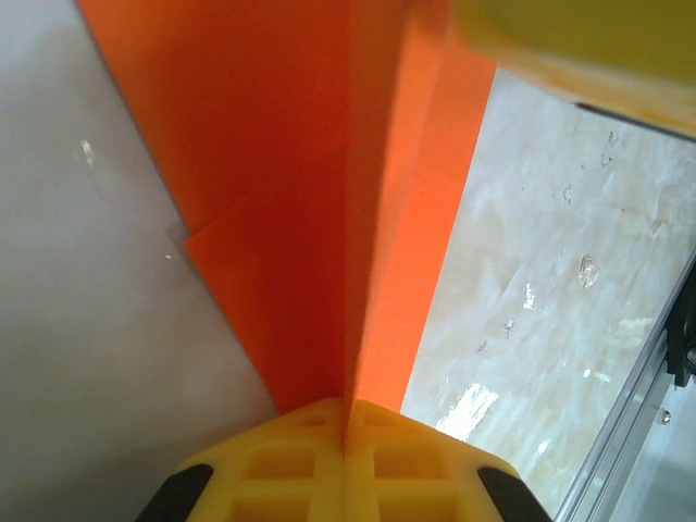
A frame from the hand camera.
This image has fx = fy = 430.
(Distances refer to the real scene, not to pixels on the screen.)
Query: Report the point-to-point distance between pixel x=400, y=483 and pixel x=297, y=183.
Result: 5.2 centimetres
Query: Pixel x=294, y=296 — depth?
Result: 8.2 centimetres
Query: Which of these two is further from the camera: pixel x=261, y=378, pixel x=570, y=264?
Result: Pixel x=570, y=264
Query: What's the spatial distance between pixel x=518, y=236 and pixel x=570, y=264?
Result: 4.7 centimetres
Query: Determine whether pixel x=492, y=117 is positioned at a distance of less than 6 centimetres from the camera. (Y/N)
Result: N
